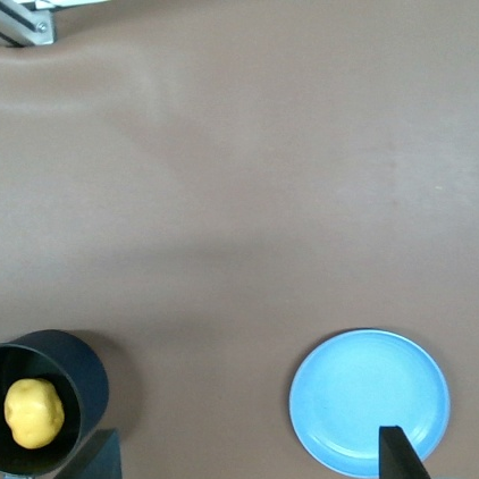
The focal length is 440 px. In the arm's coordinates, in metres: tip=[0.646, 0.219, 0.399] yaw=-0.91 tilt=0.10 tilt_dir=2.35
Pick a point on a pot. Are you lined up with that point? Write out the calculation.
Pot: pixel (83, 369)
Going straight down, the gripper lands at: (299, 281)
Error right in the image ≈ -0.267 m
Error up in the image ≈ -0.103 m
Image right, in the arm's axes = (cos(yaw), sin(yaw)) = (cos(-0.91), sin(-0.91)) = (0.614, -0.790)
Image up, in the arm's axes = (-sin(yaw), cos(yaw)) = (0.790, 0.614)
Move = error right * image right + error up * image up = -0.267 * (0.614, -0.790) + (-0.103) * (0.790, 0.614) = (-0.245, 0.148) m
Goal = tip + move = (0.646, 0.219) + (-0.245, 0.148) = (0.401, 0.367) m
Length of the move = sqrt((-0.245)^2 + 0.148^2) = 0.286 m
Lined up (within 0.02 m)? 0.286 >= 0.02, so no
